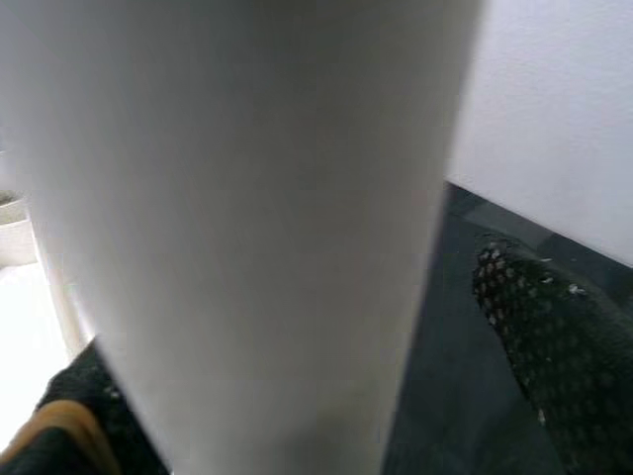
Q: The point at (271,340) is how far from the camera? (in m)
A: The camera is 0.061 m from the point at (271,340).
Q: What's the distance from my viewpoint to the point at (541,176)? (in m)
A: Depth: 0.300 m.
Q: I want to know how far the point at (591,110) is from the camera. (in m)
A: Roughly 0.261 m from the viewpoint.
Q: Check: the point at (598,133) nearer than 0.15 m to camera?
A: Nope
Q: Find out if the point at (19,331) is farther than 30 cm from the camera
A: Nope
